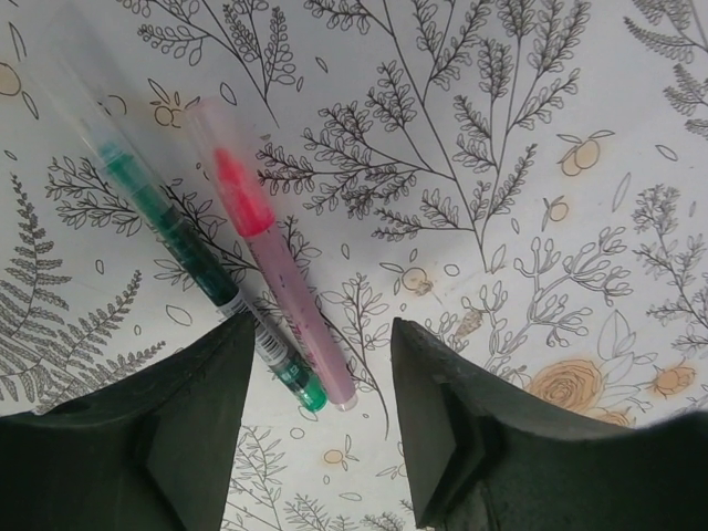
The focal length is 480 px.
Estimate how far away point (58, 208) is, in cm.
13.9
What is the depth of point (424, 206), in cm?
15.5
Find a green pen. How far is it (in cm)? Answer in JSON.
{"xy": [128, 172], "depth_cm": 12.7}
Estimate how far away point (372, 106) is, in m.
0.138
